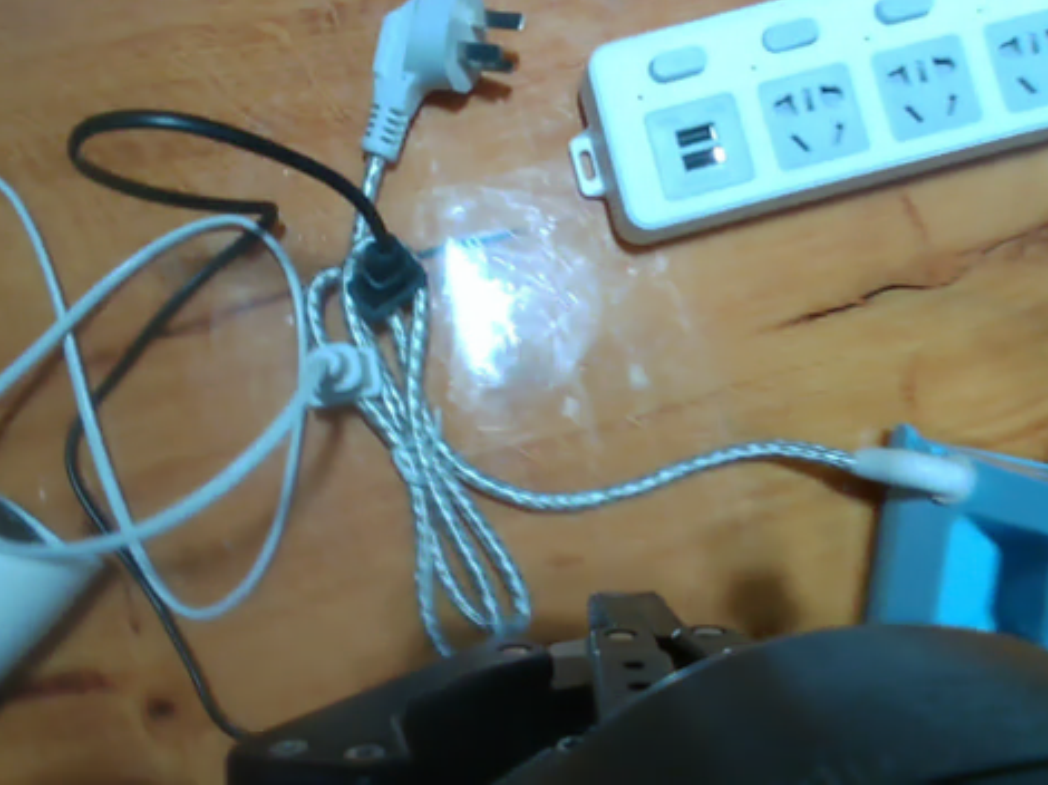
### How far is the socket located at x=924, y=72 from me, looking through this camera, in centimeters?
36 cm

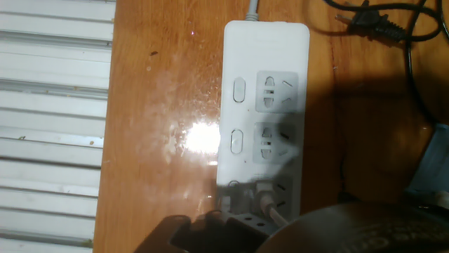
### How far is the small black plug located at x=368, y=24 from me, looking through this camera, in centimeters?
27 cm

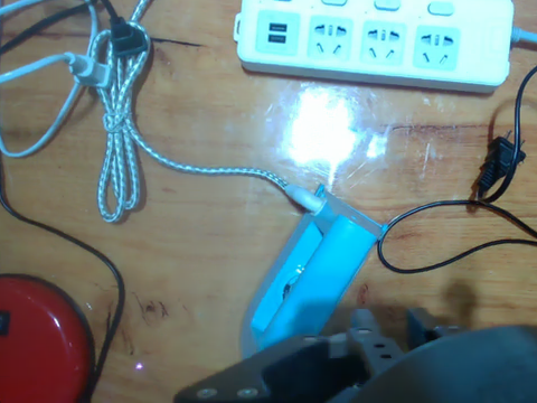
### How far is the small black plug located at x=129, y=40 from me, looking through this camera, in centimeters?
40 cm

